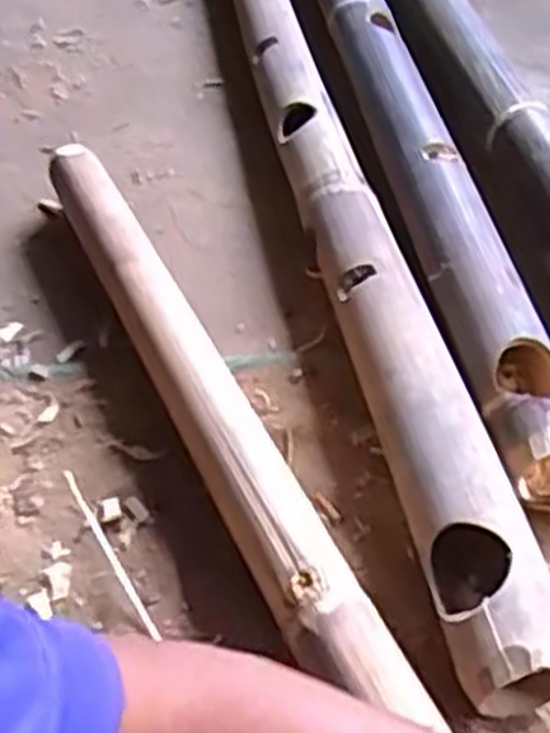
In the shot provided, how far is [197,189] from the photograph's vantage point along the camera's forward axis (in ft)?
3.032

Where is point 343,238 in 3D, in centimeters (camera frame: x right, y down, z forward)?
(5.5, -10.3, 76.1)

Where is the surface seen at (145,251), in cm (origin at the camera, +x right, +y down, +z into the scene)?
(-10.4, -9.4, 78.5)

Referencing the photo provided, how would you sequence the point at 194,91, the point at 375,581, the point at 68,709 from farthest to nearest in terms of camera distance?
the point at 194,91 → the point at 375,581 → the point at 68,709

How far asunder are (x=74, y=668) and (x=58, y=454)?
497mm

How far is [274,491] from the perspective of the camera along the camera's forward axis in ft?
2.065

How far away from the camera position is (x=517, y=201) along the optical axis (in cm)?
82.4

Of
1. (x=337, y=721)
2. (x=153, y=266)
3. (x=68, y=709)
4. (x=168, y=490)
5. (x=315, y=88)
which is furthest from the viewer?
(x=315, y=88)

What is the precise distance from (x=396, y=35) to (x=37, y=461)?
0.547 m

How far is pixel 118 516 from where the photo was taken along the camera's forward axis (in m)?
0.692

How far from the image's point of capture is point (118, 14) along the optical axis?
1.134m

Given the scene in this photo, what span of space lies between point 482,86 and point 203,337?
14.79 inches

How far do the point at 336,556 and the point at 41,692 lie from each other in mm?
360

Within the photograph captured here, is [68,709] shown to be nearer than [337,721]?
Yes

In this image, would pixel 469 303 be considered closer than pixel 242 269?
Yes

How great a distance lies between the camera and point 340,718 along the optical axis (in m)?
0.276

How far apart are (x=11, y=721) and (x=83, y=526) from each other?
0.476 m

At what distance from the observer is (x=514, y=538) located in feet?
1.847

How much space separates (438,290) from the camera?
2.335ft

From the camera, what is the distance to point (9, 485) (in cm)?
72.8

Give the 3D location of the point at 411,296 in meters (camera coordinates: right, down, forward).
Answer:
(0.102, -0.052, 0.708)

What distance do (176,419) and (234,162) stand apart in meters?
0.325

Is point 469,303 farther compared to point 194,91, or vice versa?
point 194,91
